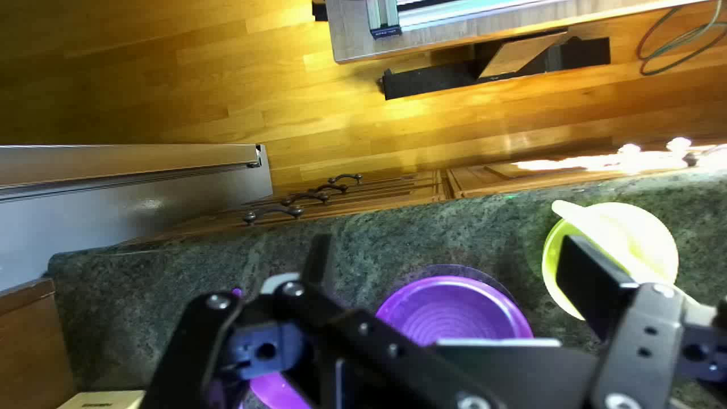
**Estimate how far from the lens the surface at <34, 134> is. Answer in mm. A rough figure will do. Spell it out.**
one thousand five hundred eleven millimetres

**Could you work out the distance between the purple plate @ <454, 312> and the surface at <220, 222>, in mm? A rough figure will do. Spell it out.**
four hundred four millimetres

**If I'm looking through this camera, how far away is the purple plate @ <454, 312>, in mm? A rough figure will do. Spell it out.**
four hundred seventy-four millimetres

**How far is the surface at <34, 134> located from the surface at <599, 392>, in mm? A rough figure will do. Spell it out.**
one thousand nine hundred twenty-two millimetres

**Do you think the surface at <158, 105> or the surface at <220, 222> is closer to the camera?**
the surface at <220, 222>

**How far are the surface at <265, 122> and the surface at <158, 105> from each other, in mm? A rough figure will do. Spell it out.**
three hundred eighty-six millimetres

**Is the surface at <599, 392> nearer than 30 millimetres to the camera or not? Return a boolean.**
false

**The surface at <514, 336> and the surface at <78, 85>: distance, in mm? A rough figure will do. Spell it out.**
one thousand six hundred thirty-two millimetres

